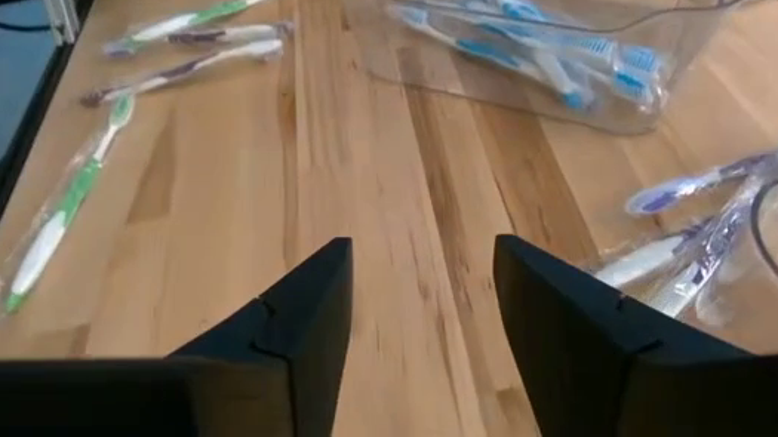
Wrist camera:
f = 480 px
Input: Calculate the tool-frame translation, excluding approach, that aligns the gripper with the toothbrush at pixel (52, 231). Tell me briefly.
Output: Go 9.5 in to the left and 3.9 in down.
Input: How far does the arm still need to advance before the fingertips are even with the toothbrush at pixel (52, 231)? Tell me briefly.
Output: 7.7 in ahead.
